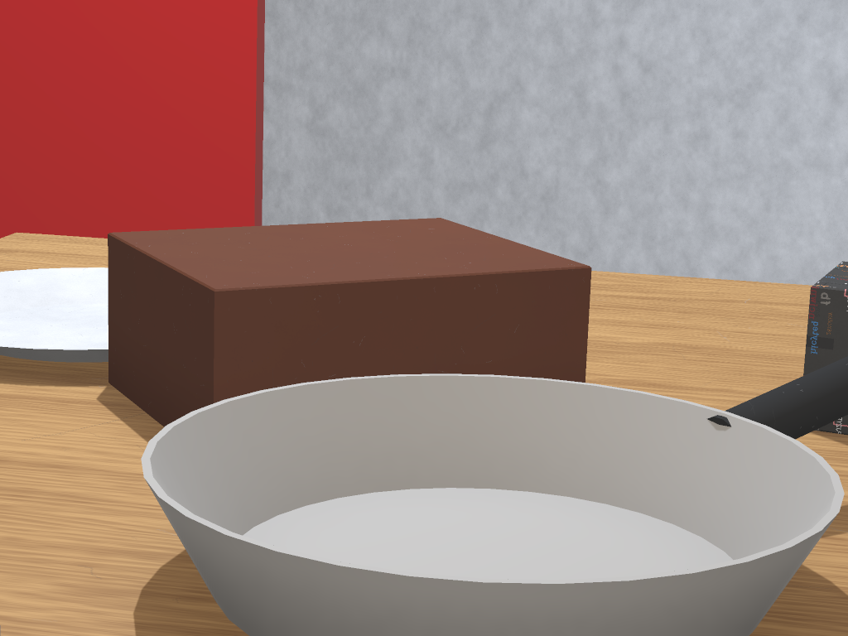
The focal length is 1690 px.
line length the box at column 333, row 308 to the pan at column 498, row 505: 120 mm
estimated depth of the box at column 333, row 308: 727 mm
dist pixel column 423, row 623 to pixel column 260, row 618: 63 mm
